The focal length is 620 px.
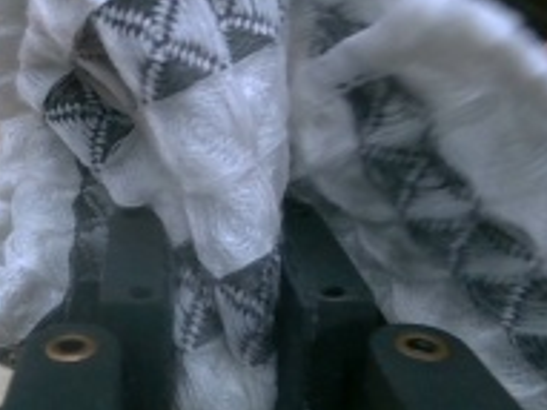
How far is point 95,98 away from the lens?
84mm

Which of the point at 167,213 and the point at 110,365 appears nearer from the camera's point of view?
the point at 110,365

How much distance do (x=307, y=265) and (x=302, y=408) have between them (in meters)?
0.018

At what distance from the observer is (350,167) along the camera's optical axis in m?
0.097

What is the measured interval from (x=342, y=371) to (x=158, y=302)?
24 millimetres

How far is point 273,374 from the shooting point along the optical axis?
86 mm

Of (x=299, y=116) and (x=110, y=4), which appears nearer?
(x=110, y=4)

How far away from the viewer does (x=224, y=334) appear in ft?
0.277

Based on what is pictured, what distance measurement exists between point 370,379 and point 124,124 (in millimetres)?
45

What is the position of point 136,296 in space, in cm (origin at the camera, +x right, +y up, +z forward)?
(-1.6, -1.1, 7.2)

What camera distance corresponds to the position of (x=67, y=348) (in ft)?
0.216

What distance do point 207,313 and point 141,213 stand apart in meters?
0.017

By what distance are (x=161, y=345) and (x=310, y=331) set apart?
18 millimetres

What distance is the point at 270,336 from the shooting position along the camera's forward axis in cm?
8.6

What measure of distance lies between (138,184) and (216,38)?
2.4cm

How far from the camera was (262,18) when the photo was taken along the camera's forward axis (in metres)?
0.078

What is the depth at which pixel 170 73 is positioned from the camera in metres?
0.074

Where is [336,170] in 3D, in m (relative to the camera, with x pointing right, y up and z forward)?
(0.009, 0.005, 0.097)

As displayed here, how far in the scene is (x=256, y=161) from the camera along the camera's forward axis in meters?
0.080

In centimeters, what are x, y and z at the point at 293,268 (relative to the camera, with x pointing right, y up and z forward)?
(0.2, -0.8, 8.3)
